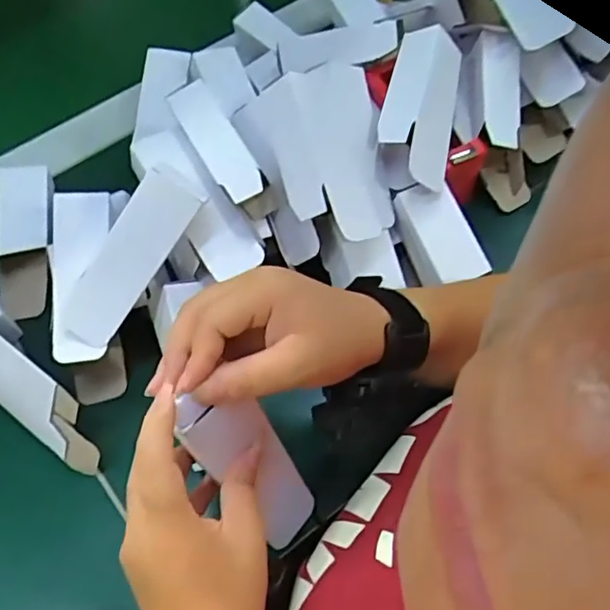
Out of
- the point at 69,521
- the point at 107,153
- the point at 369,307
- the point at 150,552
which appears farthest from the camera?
the point at 107,153

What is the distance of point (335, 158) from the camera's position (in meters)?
0.57

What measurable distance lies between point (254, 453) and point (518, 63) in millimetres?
363

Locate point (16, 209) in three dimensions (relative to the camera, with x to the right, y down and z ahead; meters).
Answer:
(-0.252, -0.083, 0.544)

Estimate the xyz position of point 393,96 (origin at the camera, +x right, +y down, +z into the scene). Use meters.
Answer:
(0.064, -0.153, 0.456)

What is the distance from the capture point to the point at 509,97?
1.595ft

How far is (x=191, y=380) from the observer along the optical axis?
0.31 meters

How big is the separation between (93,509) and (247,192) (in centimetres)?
29.0

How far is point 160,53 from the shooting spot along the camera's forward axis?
597mm

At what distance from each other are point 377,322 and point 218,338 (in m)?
0.09

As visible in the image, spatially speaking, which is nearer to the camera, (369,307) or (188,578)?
(188,578)

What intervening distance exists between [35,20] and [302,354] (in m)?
1.09

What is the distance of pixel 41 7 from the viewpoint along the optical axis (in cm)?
108.5

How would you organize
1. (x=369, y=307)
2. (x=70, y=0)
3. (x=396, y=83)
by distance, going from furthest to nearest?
(x=70, y=0), (x=396, y=83), (x=369, y=307)

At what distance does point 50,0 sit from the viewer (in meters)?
1.05

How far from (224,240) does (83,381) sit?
167 millimetres

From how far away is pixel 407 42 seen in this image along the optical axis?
468 millimetres

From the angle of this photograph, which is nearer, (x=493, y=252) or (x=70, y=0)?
(x=493, y=252)

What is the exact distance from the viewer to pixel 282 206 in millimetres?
500

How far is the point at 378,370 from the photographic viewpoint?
34.6cm

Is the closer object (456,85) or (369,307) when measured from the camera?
(369,307)

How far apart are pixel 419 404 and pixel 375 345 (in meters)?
0.08

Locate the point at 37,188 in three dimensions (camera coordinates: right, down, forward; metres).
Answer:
(-0.237, -0.103, 0.552)
